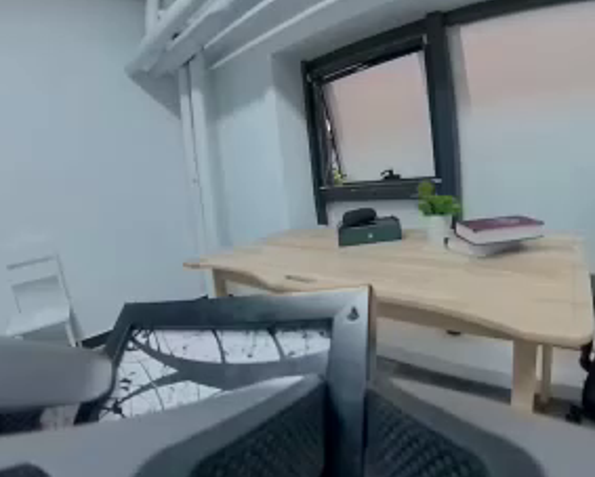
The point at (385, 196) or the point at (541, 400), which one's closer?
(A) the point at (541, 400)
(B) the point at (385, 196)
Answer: (A) the point at (541, 400)
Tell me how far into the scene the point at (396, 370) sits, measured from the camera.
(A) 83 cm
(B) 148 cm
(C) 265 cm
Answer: (B) 148 cm
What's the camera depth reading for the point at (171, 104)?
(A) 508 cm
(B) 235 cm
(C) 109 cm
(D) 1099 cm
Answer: (B) 235 cm
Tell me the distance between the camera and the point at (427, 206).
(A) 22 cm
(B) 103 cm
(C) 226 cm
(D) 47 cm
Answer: (B) 103 cm
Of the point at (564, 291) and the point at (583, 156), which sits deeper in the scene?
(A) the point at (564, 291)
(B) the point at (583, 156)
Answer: (B) the point at (583, 156)
